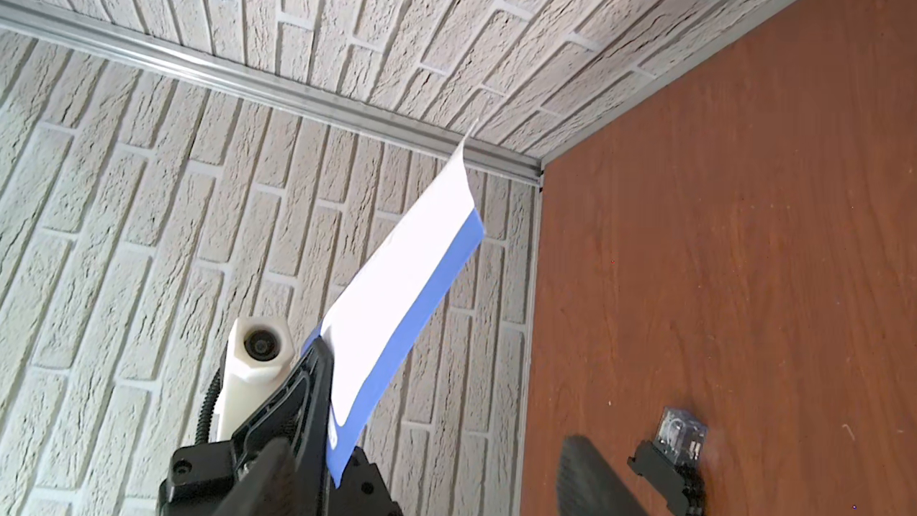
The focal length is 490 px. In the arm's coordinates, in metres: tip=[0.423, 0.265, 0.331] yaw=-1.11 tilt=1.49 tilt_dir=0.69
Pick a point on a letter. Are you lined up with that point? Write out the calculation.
Letter: pixel (405, 282)
Where the gripper would land if it went straight down: right of the image
Error right in the image ≈ -0.027 m
Error up in the image ≈ 0.064 m
Image right, in the arm's axes = (cos(yaw), sin(yaw)) = (cos(-1.11), sin(-1.11)) = (0.445, -0.896)
Image up, in the arm's axes = (-sin(yaw), cos(yaw)) = (0.896, 0.445)
Move = error right × image right + error up × image up = -0.027 × (0.445, -0.896) + 0.064 × (0.896, 0.445) = (0.045, 0.053) m
Target = tip + move = (0.423, 0.265) + (0.045, 0.053) = (0.468, 0.318) m
Distance to move = √(0.045² + 0.053²) = 0.070 m
Lined up (within 0.02 m)? 0.070 ≥ 0.02, so no
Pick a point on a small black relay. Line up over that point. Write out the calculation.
Small black relay: pixel (679, 465)
Where the gripper would land if it went straight down: right of the image
Error right in the image ≈ -0.230 m
Error up in the image ≈ 0.121 m
Image right, in the arm's axes = (cos(yaw), sin(yaw)) = (cos(-1.11), sin(-1.11)) = (0.445, -0.896)
Image up, in the arm's axes = (-sin(yaw), cos(yaw)) = (0.896, 0.445)
Move = error right × image right + error up × image up = -0.230 × (0.445, -0.896) + 0.121 × (0.896, 0.445) = (0.006, 0.260) m
Target = tip + move = (0.423, 0.265) + (0.006, 0.260) = (0.429, 0.525) m
Distance to move = √(0.006² + 0.260²) = 0.260 m
Lined up to begin with (within 0.02 m)? 0.260 ≥ 0.02, so no
